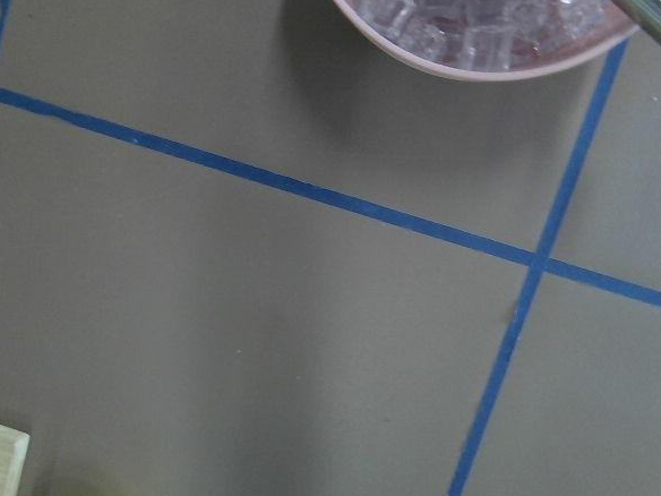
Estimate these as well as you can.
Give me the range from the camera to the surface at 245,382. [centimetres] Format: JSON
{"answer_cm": 38}

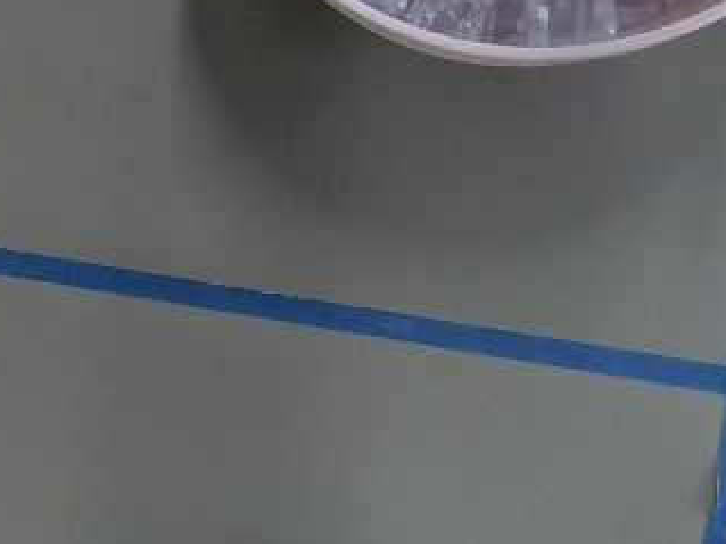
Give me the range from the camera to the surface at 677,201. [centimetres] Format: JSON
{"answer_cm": 39}

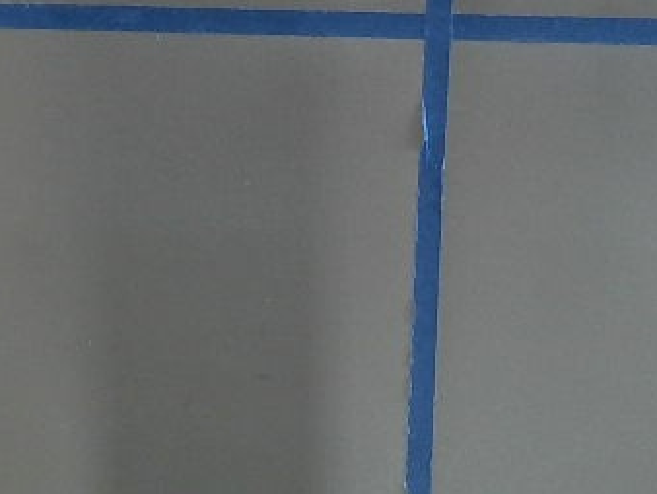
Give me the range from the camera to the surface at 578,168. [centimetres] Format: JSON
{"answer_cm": 34}

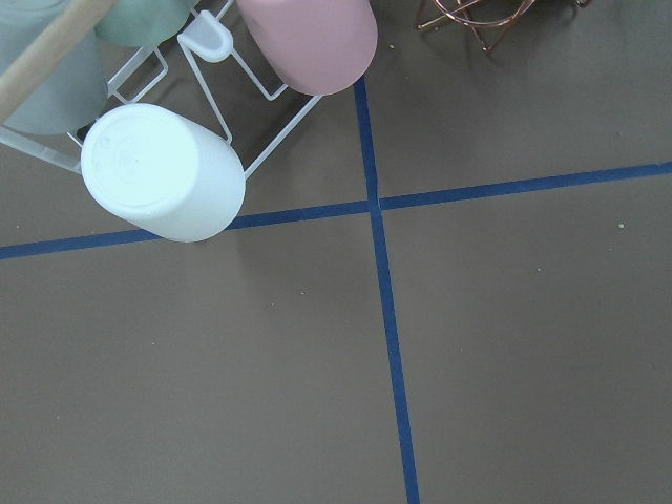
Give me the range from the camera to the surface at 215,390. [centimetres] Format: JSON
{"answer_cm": 40}

